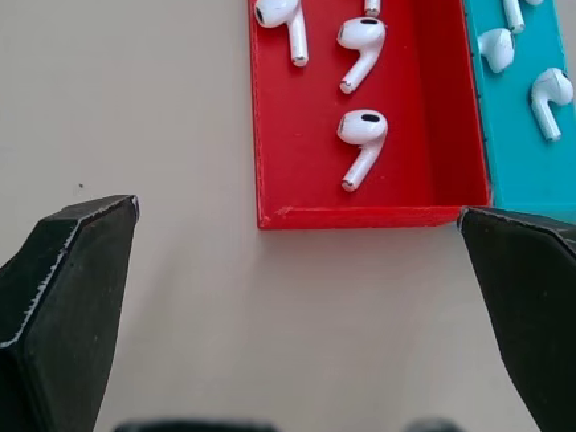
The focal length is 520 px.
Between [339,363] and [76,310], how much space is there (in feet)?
0.419

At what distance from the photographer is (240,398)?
173mm

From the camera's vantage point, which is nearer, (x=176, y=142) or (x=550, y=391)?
(x=550, y=391)

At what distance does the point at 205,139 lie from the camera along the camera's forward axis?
0.611 ft

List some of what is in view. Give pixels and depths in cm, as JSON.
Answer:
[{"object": "blue tray", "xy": [510, 150], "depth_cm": 22.0}]

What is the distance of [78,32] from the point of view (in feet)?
0.595

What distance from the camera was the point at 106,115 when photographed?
0.586 feet

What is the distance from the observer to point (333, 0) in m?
0.210

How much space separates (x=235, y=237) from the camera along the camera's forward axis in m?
0.183

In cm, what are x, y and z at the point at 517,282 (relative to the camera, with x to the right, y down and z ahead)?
(3.7, 1.1, 8.6)

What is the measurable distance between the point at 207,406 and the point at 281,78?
4.65 inches

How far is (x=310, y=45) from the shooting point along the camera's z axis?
0.665 ft

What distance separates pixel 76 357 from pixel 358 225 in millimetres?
130

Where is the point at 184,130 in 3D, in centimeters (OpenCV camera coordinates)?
(-3.7, -3.1, 18.5)

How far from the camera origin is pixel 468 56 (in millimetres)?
188

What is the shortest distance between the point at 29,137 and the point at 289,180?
90 mm
